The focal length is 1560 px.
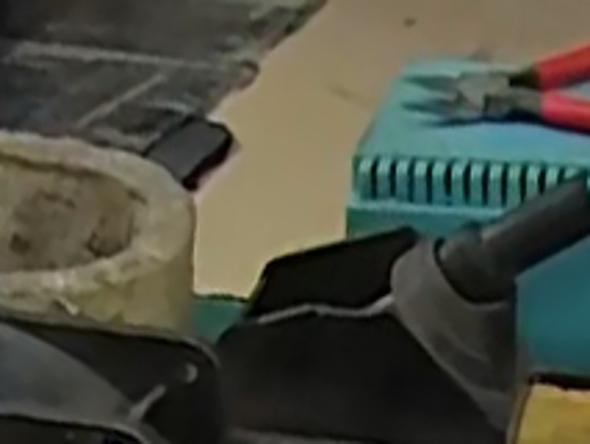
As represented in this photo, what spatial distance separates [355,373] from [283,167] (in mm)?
360

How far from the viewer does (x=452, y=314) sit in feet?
1.444

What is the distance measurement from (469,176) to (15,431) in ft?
0.774

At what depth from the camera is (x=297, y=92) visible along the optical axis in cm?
80.8

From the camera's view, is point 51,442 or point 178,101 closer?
point 51,442

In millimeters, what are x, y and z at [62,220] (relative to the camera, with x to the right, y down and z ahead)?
(-72, 0, 499)

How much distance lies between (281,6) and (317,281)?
1.471 ft

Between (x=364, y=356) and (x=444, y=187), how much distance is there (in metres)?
0.079

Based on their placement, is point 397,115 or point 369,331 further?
point 397,115

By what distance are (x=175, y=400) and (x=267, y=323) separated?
127 mm

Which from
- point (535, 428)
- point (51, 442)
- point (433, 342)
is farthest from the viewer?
point (535, 428)

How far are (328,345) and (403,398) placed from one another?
0.026m

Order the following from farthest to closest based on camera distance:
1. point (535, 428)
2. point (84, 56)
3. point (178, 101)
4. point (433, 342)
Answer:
point (84, 56) → point (178, 101) → point (535, 428) → point (433, 342)

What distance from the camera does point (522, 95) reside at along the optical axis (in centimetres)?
52.2

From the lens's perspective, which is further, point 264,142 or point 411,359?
point 264,142

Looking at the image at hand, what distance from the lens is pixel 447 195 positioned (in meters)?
0.498

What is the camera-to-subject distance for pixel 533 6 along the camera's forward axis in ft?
3.436

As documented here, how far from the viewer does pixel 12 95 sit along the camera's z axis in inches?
30.16

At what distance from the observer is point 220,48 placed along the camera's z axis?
0.839 meters

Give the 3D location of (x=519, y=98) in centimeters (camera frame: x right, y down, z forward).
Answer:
(7.5, -4.2, 52.3)

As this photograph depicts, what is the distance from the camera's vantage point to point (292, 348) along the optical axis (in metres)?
0.445

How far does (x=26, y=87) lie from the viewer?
783 millimetres

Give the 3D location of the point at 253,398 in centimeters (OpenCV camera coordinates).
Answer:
(-1.2, 5.1, 45.4)
